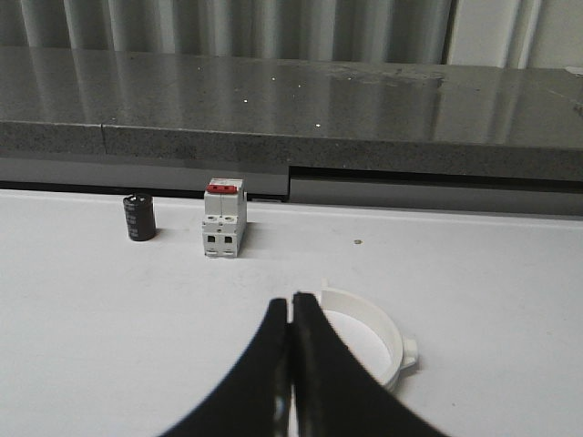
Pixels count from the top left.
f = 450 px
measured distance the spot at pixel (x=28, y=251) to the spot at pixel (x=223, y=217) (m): 0.21
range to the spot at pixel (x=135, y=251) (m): 0.49
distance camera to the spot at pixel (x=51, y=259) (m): 0.47
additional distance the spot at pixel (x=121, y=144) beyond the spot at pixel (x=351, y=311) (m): 0.17
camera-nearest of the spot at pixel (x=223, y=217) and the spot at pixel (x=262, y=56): spot at pixel (x=223, y=217)
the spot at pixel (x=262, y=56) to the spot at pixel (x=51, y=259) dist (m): 0.74
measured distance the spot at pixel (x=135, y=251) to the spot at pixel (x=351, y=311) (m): 0.24
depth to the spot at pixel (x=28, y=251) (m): 0.48
